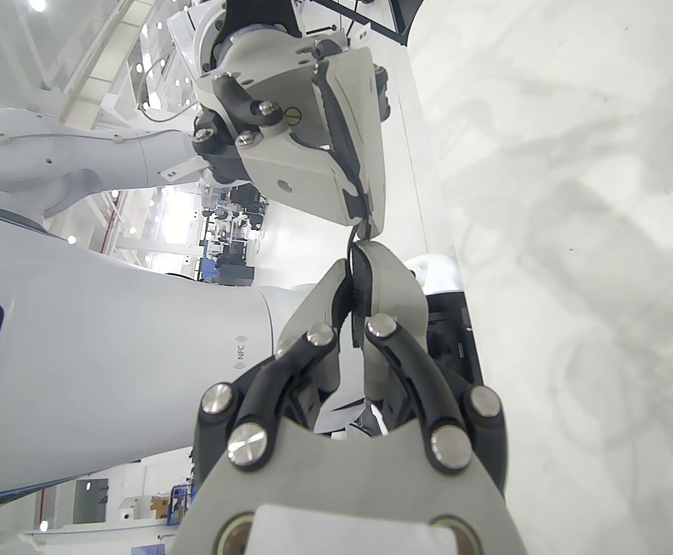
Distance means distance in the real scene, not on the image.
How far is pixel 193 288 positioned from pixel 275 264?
3530 mm

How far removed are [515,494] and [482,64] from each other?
0.385m

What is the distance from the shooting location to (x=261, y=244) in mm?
4893

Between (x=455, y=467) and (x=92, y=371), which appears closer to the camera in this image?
(x=455, y=467)

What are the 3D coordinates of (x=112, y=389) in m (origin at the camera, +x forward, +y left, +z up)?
(0.268, 0.216, -0.110)

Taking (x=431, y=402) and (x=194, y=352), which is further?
(x=194, y=352)

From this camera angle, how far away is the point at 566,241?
18.1 cm

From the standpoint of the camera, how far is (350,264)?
0.122m

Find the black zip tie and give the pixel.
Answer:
(350, 243)

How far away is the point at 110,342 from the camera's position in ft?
0.901

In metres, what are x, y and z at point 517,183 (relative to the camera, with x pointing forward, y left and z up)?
(0.216, -0.151, 0.077)

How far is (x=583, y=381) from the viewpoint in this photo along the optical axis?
0.549 ft

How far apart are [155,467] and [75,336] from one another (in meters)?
5.562

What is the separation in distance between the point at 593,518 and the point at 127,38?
618.8 cm

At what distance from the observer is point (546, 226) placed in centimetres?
19.4

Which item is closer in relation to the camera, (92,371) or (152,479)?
(92,371)

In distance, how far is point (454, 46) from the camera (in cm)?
29.7

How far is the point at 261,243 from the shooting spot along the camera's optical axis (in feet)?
16.063
